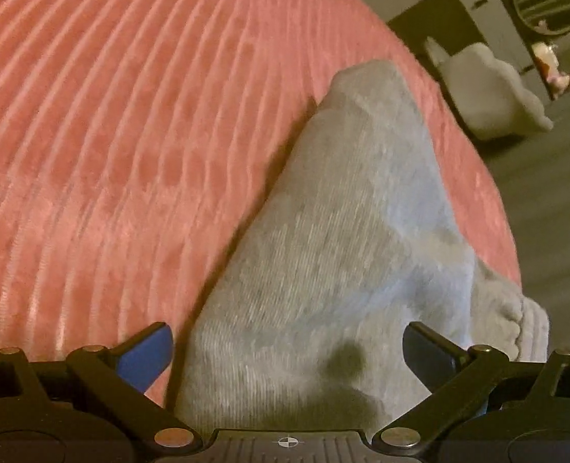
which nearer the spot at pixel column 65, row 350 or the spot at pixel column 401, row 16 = the spot at pixel column 65, row 350
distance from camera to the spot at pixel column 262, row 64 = 0.25 metres
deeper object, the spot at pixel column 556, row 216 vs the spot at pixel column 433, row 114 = the spot at pixel column 556, row 216
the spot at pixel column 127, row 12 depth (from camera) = 0.18 metres
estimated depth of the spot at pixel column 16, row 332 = 0.11 metres
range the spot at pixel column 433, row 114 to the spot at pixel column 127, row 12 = 0.43 metres
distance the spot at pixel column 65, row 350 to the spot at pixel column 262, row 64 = 0.21 metres
